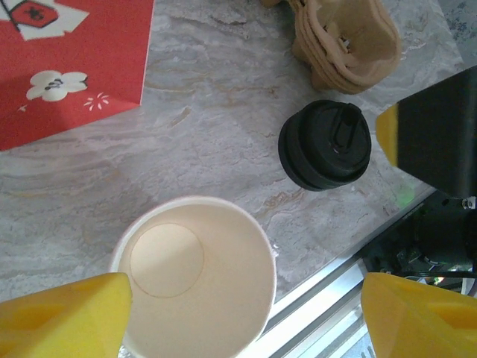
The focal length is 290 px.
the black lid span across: 9.2 cm.
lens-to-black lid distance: 27.6 cm.
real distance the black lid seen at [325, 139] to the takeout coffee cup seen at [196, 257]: 16.0 cm.
